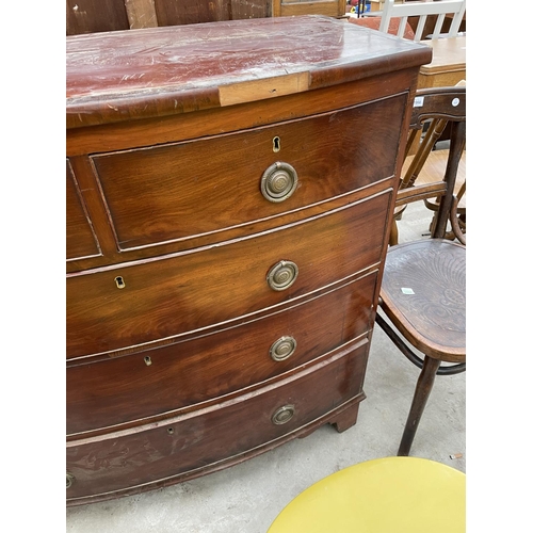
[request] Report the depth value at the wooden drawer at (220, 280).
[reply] The wooden drawer at (220, 280) sits about 126cm away.
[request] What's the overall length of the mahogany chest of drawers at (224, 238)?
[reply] My estimate is 106cm.
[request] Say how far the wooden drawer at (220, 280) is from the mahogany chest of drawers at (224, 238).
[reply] It's about 11cm.
